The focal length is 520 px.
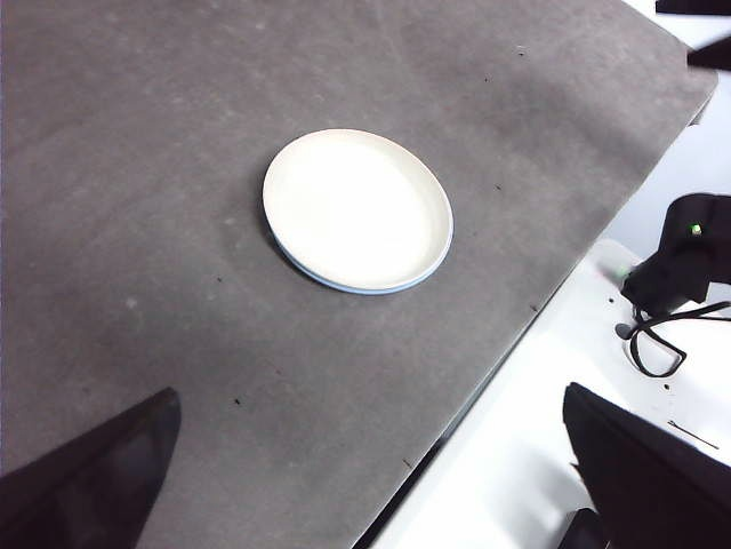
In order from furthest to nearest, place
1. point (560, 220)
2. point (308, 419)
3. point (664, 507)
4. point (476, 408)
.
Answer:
point (560, 220) → point (476, 408) → point (308, 419) → point (664, 507)

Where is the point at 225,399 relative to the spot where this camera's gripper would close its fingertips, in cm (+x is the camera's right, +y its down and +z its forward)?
(-13.1, 8.0, 33.3)

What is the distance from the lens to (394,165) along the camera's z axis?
60.3 centimetres

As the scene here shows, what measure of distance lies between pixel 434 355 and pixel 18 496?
45.6 cm

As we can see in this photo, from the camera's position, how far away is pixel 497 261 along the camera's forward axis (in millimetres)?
588

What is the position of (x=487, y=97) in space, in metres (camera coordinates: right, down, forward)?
(0.155, -0.243, 0.714)

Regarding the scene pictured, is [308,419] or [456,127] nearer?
[308,419]

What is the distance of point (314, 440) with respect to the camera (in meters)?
0.455

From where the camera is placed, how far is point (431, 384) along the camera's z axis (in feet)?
1.644

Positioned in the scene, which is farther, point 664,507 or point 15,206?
point 15,206

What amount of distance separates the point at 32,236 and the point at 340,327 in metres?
0.303

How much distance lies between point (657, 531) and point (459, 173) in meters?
0.581

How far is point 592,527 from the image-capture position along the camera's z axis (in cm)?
44.4

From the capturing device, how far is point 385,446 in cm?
46.4

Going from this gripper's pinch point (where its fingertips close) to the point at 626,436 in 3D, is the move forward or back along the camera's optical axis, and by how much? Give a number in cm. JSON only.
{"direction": "back", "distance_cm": 2.9}

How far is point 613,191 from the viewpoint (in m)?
0.676

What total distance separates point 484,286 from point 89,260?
39.8 cm

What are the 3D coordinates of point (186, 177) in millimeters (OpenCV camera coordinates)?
(-200, -104, 556)

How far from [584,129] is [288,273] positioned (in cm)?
47.0

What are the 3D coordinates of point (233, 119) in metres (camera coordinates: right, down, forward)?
(-0.164, -0.182, 0.608)

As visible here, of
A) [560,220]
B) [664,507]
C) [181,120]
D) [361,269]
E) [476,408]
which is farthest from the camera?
[560,220]

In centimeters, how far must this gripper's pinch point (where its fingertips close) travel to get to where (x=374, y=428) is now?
36.4

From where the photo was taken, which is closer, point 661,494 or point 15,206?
point 661,494

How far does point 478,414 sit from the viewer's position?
496mm

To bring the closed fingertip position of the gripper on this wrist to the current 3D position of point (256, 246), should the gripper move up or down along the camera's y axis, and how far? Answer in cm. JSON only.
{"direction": "up", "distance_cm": 5.9}

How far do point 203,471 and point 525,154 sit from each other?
52.6cm

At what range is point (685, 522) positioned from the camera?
0.080 m
